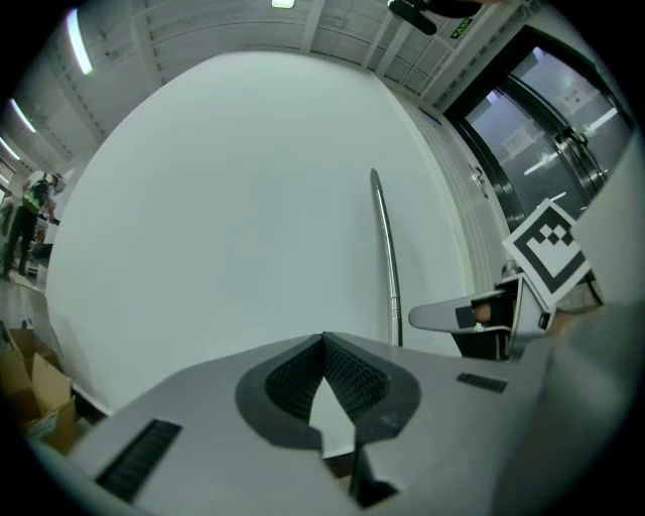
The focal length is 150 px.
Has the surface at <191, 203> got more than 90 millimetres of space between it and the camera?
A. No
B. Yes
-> B
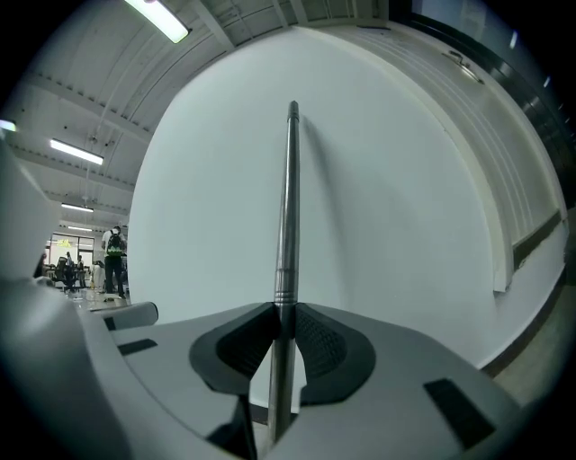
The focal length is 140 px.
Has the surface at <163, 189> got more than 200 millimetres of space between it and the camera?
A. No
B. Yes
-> B
